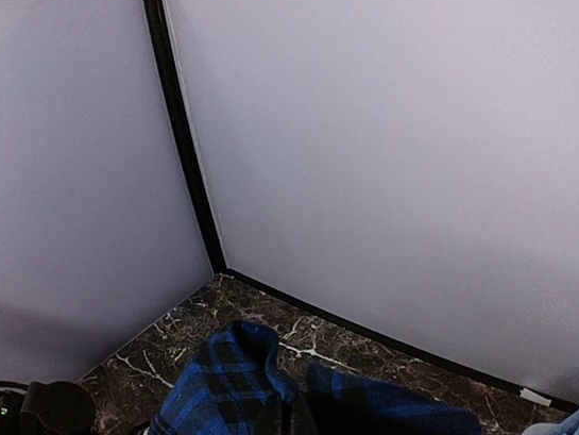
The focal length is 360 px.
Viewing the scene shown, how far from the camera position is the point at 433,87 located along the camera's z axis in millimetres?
423

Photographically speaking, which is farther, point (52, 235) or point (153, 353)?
point (153, 353)

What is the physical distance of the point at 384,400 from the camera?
8.8 cm

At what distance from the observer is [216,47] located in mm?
621

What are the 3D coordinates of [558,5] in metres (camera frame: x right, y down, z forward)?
(0.294, -0.232, 0.275)

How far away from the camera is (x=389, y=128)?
0.493 metres

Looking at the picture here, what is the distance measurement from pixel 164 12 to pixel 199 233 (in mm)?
546

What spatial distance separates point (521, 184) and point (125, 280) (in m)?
0.789

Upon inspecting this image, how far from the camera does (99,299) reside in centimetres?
71.9

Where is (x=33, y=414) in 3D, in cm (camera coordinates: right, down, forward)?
(-22.0, 16.9, 22.7)

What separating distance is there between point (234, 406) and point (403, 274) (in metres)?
0.549

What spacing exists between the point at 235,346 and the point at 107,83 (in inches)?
27.54

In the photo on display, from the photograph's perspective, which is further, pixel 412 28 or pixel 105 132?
pixel 105 132

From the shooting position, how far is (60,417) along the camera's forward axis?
241mm

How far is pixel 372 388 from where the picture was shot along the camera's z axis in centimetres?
9.1

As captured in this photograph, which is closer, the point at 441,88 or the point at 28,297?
the point at 441,88

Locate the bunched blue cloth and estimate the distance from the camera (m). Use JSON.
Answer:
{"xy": [220, 392], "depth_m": 0.100}

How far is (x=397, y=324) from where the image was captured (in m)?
0.663
